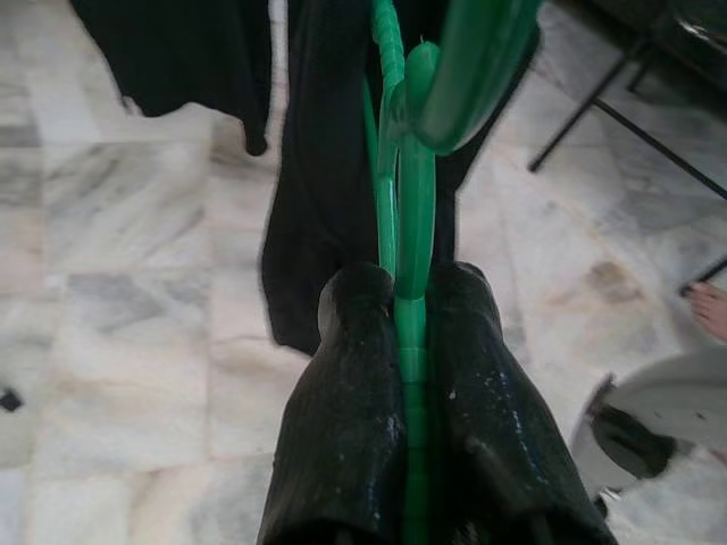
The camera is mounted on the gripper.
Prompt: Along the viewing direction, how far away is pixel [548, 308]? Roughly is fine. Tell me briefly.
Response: About 926 mm.

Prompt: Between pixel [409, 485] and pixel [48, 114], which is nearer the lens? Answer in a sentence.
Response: That would be pixel [409, 485].

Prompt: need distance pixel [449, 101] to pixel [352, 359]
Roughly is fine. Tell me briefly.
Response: roughly 42 mm

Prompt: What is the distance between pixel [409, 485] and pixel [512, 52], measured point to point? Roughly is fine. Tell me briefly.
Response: Around 61 mm, point to point.

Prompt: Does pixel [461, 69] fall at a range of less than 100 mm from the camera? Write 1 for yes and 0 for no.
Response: 1

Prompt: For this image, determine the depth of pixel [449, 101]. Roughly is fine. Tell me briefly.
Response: Close to 71 mm.

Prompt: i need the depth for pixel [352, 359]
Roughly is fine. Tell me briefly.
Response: Around 64 mm.

